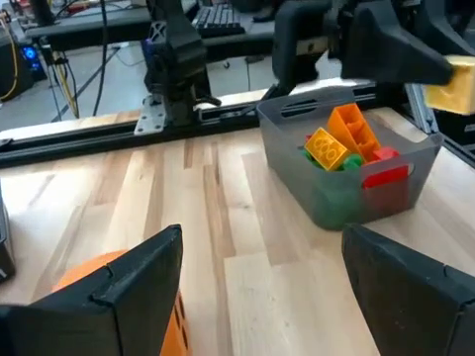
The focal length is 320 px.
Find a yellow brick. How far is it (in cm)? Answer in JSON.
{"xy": [462, 98], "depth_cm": 19.8}
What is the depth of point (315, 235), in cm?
33.3
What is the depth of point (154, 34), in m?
0.467
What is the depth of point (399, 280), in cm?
7.5
